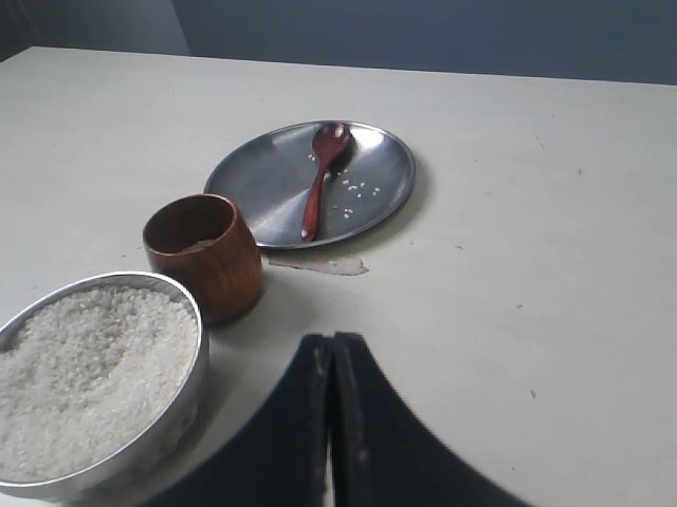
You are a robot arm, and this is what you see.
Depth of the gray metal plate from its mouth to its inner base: 0.015 metres
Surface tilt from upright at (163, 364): 76 deg
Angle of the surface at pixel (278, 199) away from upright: 87 deg
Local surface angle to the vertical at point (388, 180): 73 deg
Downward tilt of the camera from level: 43 deg
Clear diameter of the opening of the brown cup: 0.062 metres
